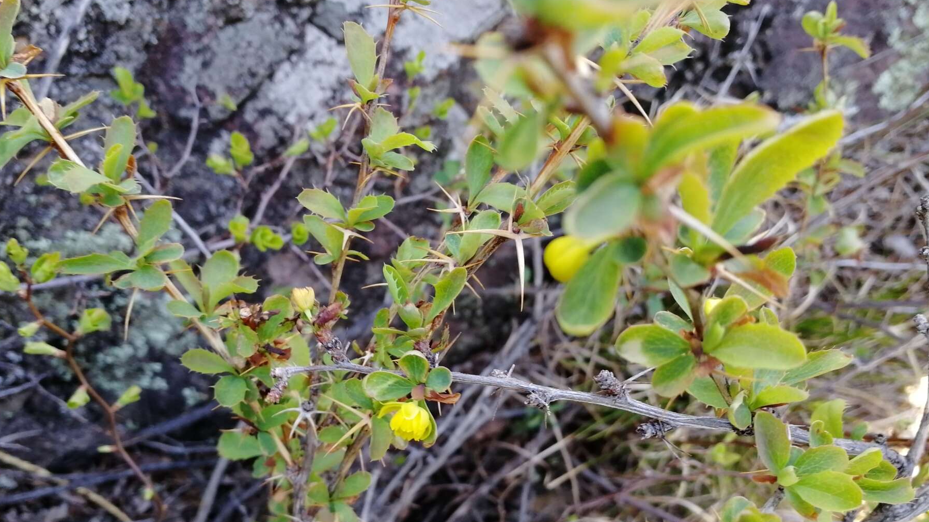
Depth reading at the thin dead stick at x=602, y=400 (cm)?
Depth: 20.5 cm.
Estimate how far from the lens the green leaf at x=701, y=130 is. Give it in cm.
About 12.7 cm from the camera.
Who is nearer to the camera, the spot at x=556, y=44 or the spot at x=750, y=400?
The spot at x=556, y=44 is closest.
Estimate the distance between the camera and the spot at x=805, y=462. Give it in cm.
The depth is 19.8 cm.
